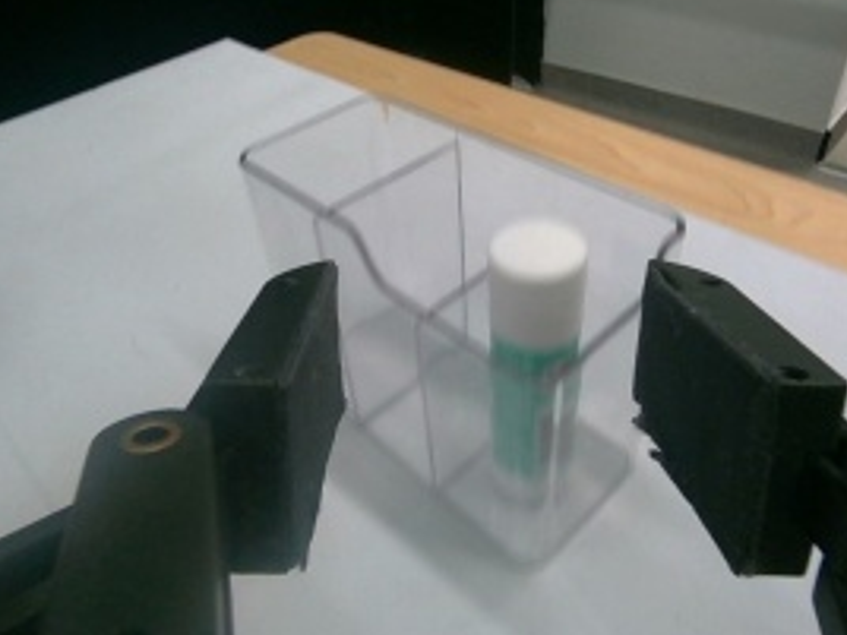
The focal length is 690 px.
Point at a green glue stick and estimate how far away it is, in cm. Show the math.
Location: (538, 247)
Edges: (537, 219), (537, 500)
Apparent size = 500 - 219 = 281 px
Actual size ≈ 7.6 cm
Depth = focal length * actual size / apparent size = 690 * 7.6 / 281 = 18.7 cm
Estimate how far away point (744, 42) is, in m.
1.549
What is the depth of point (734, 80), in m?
1.610
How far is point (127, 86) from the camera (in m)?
0.528
